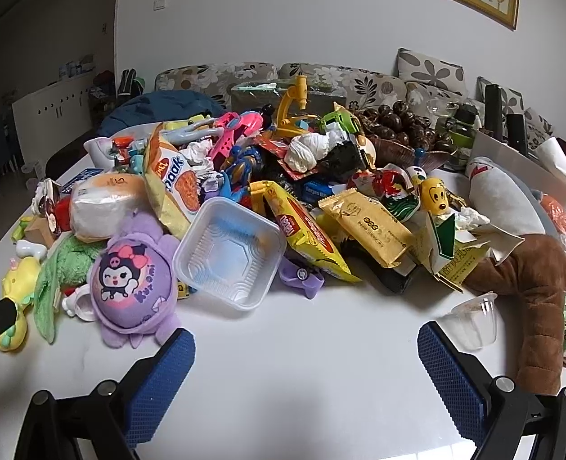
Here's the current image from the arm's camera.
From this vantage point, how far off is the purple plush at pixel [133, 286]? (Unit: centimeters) 16.2 centimeters
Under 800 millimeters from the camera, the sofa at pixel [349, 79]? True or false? False
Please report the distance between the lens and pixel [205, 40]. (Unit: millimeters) 1401 millimeters
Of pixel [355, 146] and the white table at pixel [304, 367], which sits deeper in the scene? Pixel [355, 146]
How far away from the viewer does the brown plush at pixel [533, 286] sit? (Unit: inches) 7.0 inches
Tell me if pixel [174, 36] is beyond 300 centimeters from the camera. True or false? False
